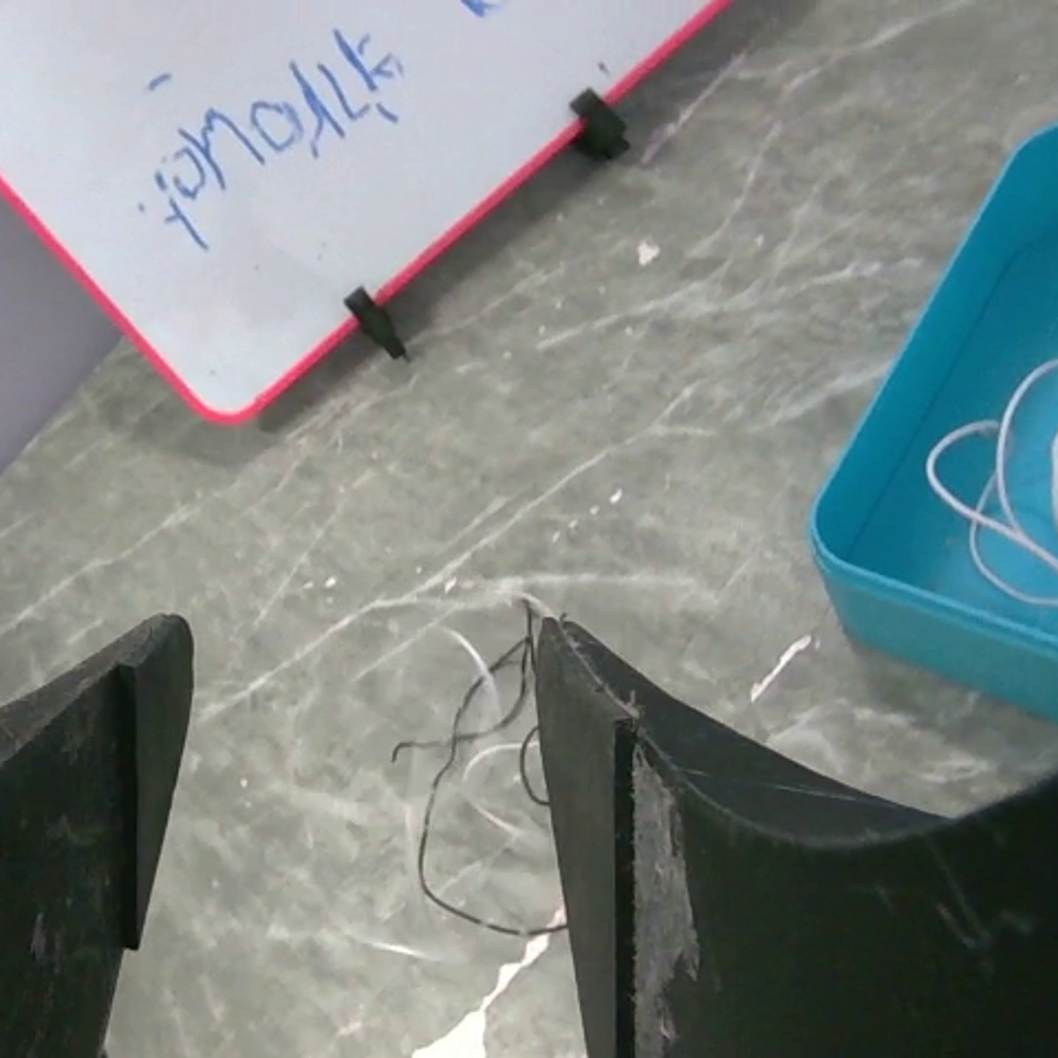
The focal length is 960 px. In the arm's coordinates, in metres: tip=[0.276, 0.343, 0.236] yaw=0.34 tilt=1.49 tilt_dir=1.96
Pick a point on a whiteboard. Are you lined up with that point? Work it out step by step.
Whiteboard: pixel (247, 153)
Where the gripper would land, going straight down: (716, 927)
Offset right in the image ≈ -0.144 m
Offset up in the image ≈ 0.368 m
Image right, in the arm's axes = (cos(yaw), sin(yaw)) = (cos(0.34), sin(0.34)) = (0.943, 0.333)
Image up, in the arm's axes = (-sin(yaw), cos(yaw)) = (-0.333, 0.943)
Move = offset right × image right + offset up × image up = -0.144 × (0.943, 0.333) + 0.368 × (-0.333, 0.943) = (-0.258, 0.299) m
Target = tip + move = (0.276, 0.343) + (-0.258, 0.299) = (0.018, 0.642) m
Distance to move = √((-0.258)² + 0.299²) = 0.395 m
Lined up (within 0.02 m)? 0.395 ≥ 0.02, so no
